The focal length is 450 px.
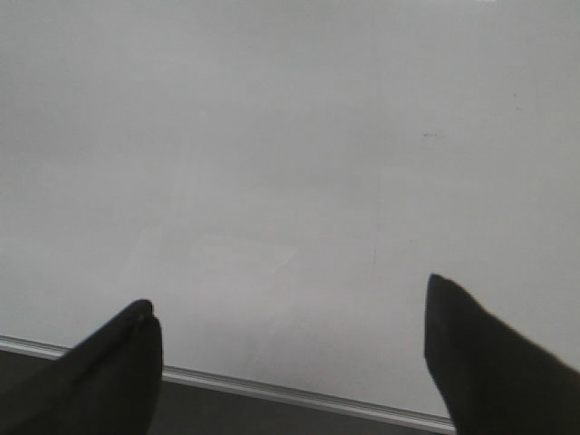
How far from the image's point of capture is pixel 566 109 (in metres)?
0.272

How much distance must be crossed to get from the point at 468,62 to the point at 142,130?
220mm

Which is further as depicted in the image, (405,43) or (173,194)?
(173,194)

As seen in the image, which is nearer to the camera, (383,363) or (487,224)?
(487,224)

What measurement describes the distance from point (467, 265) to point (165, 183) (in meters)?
0.229

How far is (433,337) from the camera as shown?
0.368ft

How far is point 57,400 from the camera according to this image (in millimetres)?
71

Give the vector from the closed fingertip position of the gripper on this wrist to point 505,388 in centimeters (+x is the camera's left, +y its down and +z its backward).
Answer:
(-3.5, 0.0, 3.7)

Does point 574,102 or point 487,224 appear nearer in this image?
point 574,102

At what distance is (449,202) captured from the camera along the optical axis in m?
0.307

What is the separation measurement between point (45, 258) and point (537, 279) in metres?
0.387

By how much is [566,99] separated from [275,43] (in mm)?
180

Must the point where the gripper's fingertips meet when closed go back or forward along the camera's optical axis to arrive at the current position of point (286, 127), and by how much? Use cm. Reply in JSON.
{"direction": "forward", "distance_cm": 18.6}

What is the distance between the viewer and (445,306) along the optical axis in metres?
0.104

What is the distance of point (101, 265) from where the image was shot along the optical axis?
37.6 centimetres

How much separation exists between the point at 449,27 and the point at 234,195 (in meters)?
0.178

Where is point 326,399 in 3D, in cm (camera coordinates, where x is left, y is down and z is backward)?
(-3.5, 17.1, -40.1)

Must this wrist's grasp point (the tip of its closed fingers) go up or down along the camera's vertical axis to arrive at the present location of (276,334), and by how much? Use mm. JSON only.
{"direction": "down", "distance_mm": 76}

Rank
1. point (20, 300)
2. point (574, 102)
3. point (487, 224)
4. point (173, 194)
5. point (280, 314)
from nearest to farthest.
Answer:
point (574, 102), point (487, 224), point (173, 194), point (280, 314), point (20, 300)

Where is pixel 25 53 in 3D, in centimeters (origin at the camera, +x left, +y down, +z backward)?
(17.9, -10.6, -30.9)

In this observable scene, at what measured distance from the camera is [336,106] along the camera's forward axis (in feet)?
0.959

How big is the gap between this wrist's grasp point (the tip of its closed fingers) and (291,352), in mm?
284

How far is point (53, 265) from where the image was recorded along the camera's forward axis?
0.383 m

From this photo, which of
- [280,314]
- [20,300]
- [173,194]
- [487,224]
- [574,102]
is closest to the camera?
[574,102]

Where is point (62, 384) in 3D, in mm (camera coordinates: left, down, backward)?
(38, 30, -76)

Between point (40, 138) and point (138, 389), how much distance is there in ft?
0.960

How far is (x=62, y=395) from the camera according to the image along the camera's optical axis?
0.073 m
